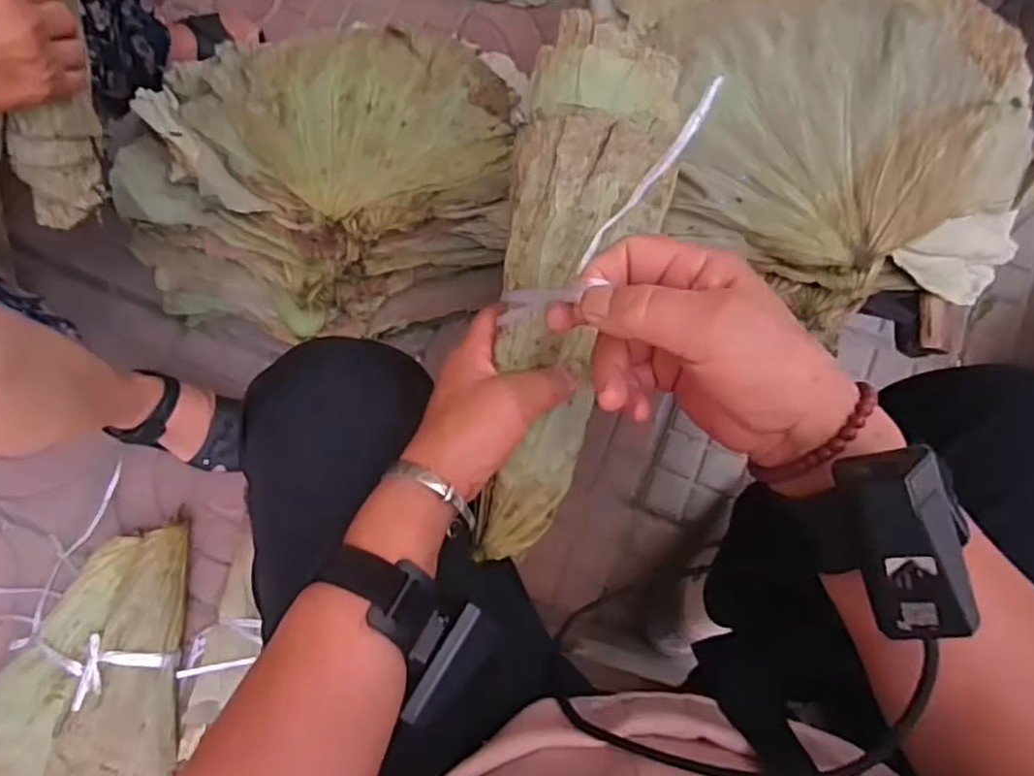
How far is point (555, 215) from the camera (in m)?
0.373
